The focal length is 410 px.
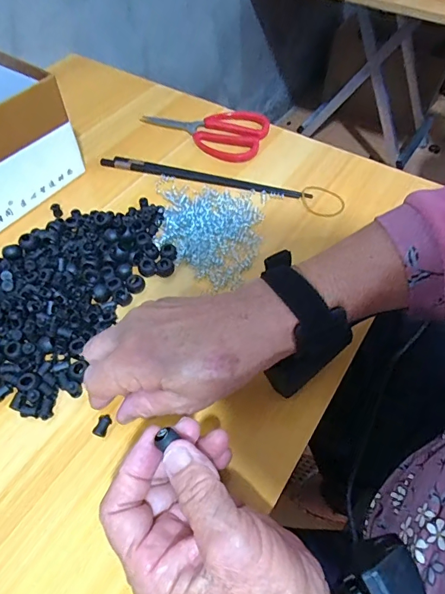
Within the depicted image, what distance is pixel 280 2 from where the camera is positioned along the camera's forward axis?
3.813 feet

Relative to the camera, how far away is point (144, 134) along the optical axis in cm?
53.4

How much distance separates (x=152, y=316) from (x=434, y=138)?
151.7 cm

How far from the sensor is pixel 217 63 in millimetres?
1023

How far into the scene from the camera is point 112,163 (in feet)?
1.602

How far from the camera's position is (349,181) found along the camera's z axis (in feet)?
1.546

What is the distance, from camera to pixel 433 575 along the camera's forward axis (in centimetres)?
26.2

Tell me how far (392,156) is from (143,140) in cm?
103.5

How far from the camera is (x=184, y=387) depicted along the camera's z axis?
24.7 centimetres

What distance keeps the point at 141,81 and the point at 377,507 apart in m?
0.616

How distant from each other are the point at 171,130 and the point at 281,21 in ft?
3.160

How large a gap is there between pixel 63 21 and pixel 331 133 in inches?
39.28

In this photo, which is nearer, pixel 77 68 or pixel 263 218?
pixel 263 218

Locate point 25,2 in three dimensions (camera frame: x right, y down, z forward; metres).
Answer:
(-0.283, -0.423, 0.585)

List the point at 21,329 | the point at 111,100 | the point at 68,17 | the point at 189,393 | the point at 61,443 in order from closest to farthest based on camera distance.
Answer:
1. the point at 189,393
2. the point at 61,443
3. the point at 21,329
4. the point at 111,100
5. the point at 68,17

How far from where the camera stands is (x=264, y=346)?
0.825ft

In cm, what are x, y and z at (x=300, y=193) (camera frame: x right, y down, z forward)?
(8.8, -11.7, 45.9)

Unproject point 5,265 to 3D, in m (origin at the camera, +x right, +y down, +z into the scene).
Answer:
(-0.199, -0.029, 0.373)

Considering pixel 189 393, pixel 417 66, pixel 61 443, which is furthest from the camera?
pixel 417 66

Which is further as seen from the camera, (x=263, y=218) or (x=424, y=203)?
(x=263, y=218)

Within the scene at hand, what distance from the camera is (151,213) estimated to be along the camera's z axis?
0.425m

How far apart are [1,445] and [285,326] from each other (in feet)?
0.734

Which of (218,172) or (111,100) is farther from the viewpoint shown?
(111,100)
